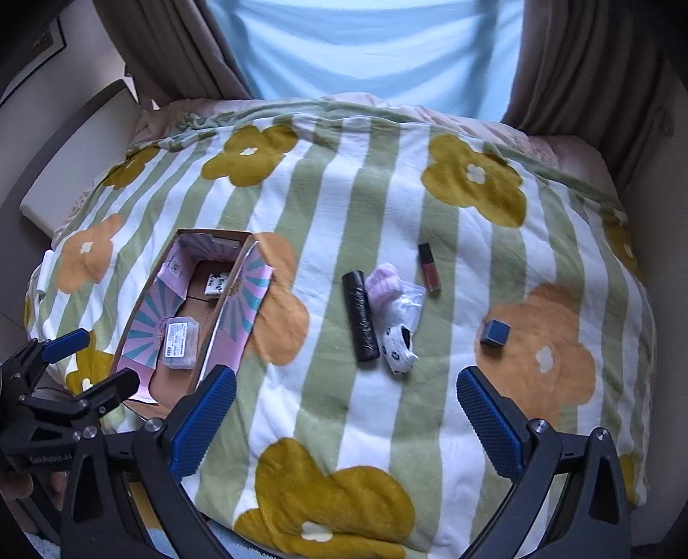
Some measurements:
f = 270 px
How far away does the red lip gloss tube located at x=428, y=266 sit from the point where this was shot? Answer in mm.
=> About 431 mm.
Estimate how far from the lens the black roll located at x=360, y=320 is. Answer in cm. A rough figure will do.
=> About 41 cm.
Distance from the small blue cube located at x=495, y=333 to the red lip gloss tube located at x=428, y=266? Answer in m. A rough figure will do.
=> About 0.16 m.
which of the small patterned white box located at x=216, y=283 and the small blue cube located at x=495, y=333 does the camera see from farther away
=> The small patterned white box.
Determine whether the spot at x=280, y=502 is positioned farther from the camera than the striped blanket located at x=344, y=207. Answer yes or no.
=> No.
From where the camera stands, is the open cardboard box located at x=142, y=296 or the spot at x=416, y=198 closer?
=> The open cardboard box located at x=142, y=296.
